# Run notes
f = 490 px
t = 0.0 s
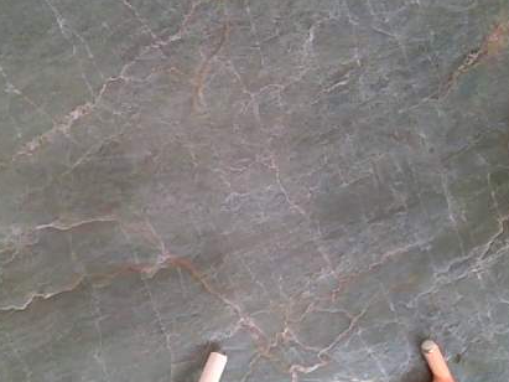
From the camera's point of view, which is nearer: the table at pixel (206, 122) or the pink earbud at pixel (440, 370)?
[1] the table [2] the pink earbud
1
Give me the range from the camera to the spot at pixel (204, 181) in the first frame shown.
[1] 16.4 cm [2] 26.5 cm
1
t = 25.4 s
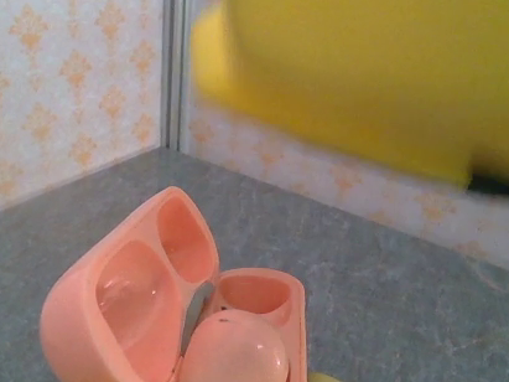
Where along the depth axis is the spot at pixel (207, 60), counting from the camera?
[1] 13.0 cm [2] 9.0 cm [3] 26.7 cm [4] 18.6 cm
2
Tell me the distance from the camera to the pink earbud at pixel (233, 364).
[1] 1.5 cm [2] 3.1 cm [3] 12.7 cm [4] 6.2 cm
4
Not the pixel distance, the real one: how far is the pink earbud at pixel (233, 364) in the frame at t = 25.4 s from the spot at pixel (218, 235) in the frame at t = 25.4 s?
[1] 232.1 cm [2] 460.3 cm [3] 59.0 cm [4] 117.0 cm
3
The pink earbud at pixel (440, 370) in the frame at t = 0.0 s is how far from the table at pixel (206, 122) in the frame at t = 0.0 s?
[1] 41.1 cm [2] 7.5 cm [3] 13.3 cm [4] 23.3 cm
3
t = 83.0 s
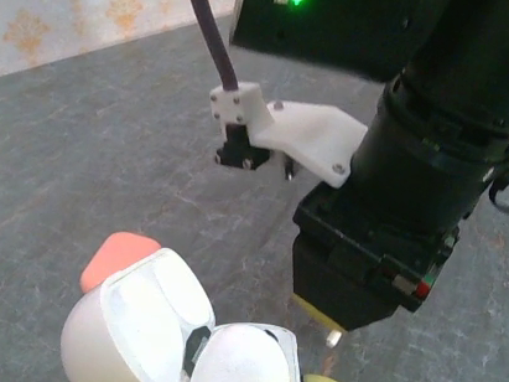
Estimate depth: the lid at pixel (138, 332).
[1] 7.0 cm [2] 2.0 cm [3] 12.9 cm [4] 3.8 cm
1
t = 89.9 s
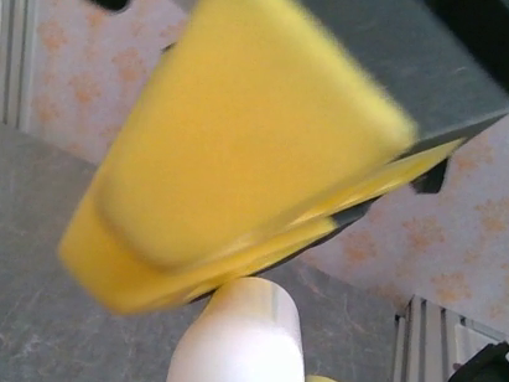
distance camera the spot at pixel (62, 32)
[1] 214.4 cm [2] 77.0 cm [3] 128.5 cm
2
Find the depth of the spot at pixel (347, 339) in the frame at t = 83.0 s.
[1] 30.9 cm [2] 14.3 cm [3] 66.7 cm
1
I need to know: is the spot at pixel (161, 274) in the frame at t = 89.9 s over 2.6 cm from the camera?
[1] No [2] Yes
2
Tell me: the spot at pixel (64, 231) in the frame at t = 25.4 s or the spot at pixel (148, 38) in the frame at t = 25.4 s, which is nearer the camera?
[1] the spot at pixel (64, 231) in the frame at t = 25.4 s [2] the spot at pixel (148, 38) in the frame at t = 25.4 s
1
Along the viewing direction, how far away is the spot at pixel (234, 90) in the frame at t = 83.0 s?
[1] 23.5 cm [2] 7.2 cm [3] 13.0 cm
1
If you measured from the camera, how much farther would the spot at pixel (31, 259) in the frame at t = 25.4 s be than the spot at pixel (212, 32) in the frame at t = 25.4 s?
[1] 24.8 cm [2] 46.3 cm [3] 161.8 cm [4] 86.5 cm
2
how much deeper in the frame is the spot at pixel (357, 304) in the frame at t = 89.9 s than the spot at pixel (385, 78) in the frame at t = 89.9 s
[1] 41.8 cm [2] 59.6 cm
2
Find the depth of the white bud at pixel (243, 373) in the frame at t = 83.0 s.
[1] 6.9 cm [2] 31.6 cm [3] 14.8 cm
1
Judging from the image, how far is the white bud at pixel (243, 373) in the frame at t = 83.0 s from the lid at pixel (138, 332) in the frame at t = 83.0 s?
1.7 cm
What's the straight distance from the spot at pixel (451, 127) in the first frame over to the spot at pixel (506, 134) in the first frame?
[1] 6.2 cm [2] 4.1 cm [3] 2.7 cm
3
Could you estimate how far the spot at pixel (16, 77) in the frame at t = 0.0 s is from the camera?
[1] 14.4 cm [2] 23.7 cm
1
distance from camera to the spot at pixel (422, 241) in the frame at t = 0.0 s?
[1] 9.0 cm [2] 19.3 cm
2
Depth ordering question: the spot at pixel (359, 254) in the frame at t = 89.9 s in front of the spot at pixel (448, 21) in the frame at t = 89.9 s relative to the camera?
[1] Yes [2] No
2
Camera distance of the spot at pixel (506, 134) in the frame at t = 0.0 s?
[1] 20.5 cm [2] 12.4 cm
1
